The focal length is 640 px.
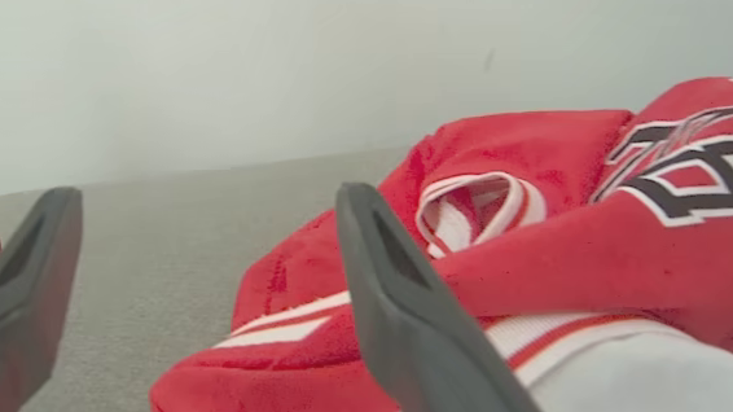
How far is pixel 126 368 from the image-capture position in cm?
30.5

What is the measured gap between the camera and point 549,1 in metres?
0.56

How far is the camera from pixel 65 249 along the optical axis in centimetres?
9.4

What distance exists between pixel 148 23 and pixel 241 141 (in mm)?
160

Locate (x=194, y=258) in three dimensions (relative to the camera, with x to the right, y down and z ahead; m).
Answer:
(-0.106, 0.033, 0.387)

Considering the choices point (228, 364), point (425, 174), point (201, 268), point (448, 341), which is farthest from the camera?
point (201, 268)

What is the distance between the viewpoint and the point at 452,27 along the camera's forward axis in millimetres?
586

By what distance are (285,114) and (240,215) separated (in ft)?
0.83

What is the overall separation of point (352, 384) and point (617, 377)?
6.6 centimetres

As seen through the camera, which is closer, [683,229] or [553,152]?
[683,229]

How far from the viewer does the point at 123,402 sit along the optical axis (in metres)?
0.29

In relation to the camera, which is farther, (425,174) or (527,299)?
(425,174)

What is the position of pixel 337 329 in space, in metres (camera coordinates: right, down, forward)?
(-0.009, 0.035, 0.185)

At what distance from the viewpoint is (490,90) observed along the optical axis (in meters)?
0.61

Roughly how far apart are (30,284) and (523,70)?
1.826ft

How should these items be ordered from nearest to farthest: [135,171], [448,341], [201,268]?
[448,341]
[201,268]
[135,171]

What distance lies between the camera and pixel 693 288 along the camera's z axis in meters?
0.18

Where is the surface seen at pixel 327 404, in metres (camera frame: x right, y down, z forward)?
(-0.011, 0.054, 0.177)

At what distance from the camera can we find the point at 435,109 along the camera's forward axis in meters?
0.62

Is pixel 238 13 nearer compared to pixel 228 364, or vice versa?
pixel 228 364

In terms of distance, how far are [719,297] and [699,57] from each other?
43.4 centimetres

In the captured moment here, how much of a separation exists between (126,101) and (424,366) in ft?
2.26

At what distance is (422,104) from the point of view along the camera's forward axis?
62.6 cm
